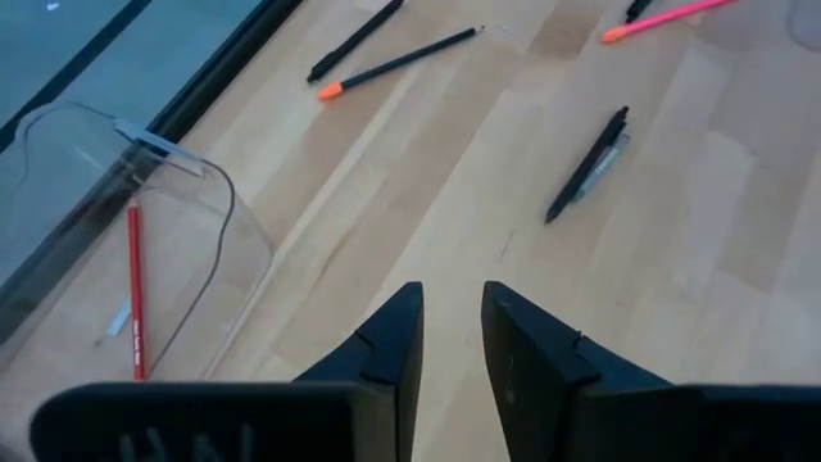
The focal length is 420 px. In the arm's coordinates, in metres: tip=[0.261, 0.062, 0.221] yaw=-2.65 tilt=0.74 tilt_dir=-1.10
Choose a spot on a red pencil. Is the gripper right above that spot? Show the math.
Red pencil: pixel (134, 289)
Spot straight below the gripper: (422, 372)
Error right in the picture ≈ -0.241 m
Error up in the picture ≈ 0.065 m
Picture right, in the arm's axes = (cos(yaw), sin(yaw)) = (cos(-2.65), sin(-2.65)) = (-0.882, -0.472)
Picture up, in the arm's axes = (-sin(yaw), cos(yaw)) = (0.472, -0.882)
Move = error right × picture right + error up × picture up = -0.241 × (-0.882, -0.472) + 0.065 × (0.472, -0.882) = (0.243, 0.056) m
Goal = tip + move = (0.261, 0.062) + (0.243, 0.056) = (0.504, 0.118) m
Distance to move = √(0.243² + 0.056²) = 0.249 m
Lined up (within 0.02 m)? 0.249 ≥ 0.02, so no
